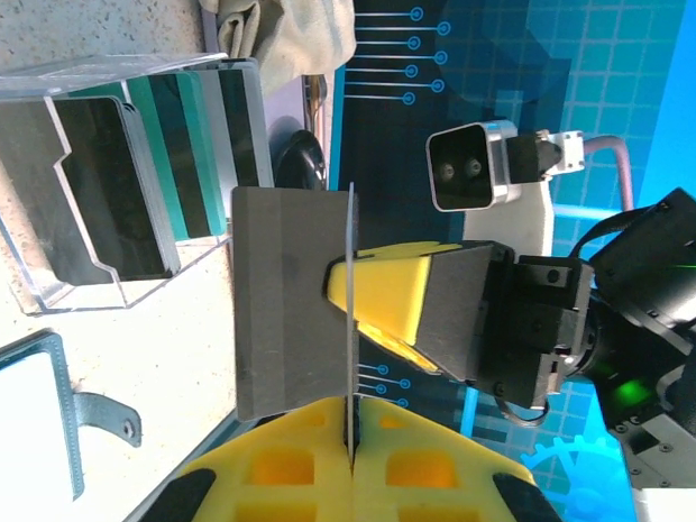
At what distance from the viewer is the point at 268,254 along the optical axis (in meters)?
0.160

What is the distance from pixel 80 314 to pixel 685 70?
676mm

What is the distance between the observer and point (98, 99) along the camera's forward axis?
173 mm

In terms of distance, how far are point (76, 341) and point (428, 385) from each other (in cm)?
57.2

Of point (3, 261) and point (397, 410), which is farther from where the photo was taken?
point (3, 261)

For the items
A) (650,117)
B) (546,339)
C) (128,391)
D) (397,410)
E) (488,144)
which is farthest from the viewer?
(650,117)

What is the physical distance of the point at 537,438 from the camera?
0.681 m

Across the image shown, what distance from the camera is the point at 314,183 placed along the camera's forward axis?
1.652ft

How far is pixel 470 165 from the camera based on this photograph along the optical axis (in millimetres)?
215

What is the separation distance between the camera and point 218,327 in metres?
0.381

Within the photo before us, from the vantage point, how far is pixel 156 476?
12.74 inches

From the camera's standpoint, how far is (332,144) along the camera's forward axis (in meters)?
0.658

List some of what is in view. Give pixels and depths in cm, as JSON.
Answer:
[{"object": "credit cards", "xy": [201, 139], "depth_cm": 21.9}]

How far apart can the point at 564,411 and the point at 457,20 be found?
23.01 inches

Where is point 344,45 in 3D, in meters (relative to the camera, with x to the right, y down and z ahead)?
(-0.004, -0.229, 0.464)

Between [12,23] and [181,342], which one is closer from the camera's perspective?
[12,23]

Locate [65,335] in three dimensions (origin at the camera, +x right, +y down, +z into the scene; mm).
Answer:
(-152, 40, 232)

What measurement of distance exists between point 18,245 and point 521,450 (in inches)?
28.55
